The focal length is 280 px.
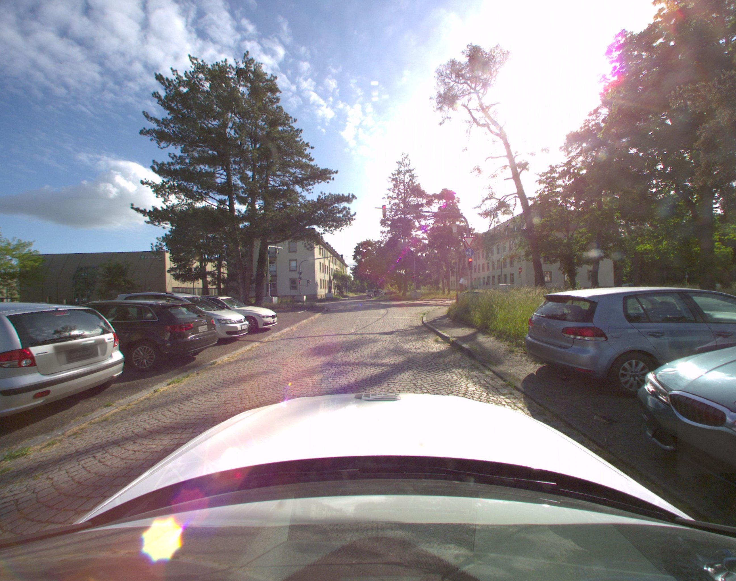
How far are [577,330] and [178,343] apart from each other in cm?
735

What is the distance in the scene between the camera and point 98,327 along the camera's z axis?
4.36 meters

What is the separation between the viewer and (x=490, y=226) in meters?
23.8

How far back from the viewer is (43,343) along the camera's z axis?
3438 millimetres

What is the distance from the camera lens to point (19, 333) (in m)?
3.28

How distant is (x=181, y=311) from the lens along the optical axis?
7033mm

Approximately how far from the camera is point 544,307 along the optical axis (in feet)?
16.1

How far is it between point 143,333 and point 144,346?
267 millimetres

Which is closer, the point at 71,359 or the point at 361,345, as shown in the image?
the point at 71,359

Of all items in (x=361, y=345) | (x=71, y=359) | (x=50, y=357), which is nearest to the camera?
(x=50, y=357)

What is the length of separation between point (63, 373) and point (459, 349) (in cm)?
714

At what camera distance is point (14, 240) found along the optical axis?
97.3 ft

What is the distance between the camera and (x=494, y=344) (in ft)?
22.6

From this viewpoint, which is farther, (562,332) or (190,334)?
(190,334)

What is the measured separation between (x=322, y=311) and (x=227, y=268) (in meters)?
38.7

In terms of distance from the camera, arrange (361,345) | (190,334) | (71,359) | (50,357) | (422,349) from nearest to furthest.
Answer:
1. (50,357)
2. (71,359)
3. (190,334)
4. (422,349)
5. (361,345)

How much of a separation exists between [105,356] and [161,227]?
17.3m

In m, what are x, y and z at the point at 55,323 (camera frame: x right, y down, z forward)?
(-5.12, 0.56, 4.44)

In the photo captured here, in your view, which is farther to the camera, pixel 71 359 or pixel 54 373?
pixel 71 359

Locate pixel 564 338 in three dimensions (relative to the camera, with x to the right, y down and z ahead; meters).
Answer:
(2.89, 0.75, 4.17)

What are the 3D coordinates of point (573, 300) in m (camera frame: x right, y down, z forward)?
(3.18, 0.19, 4.38)

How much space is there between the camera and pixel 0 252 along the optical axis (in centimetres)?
3013

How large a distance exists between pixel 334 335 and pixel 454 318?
5769mm
